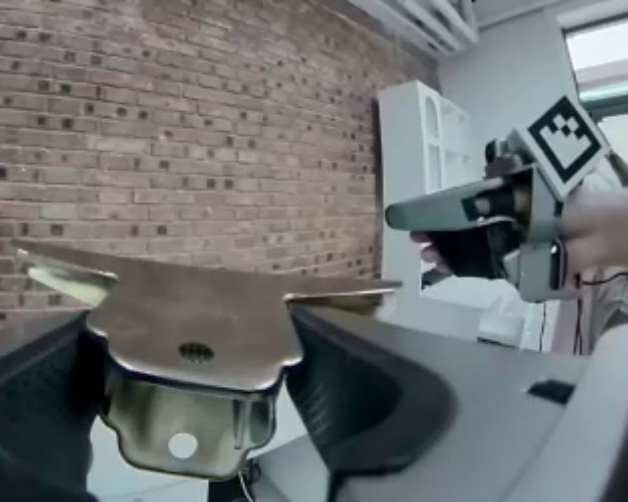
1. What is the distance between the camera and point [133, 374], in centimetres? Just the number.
6.4
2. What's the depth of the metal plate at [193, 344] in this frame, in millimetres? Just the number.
76
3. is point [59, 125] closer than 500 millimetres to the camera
No
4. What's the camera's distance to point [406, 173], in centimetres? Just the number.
176.2
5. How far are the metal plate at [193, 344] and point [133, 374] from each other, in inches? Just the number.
0.7
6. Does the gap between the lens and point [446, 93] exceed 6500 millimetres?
No
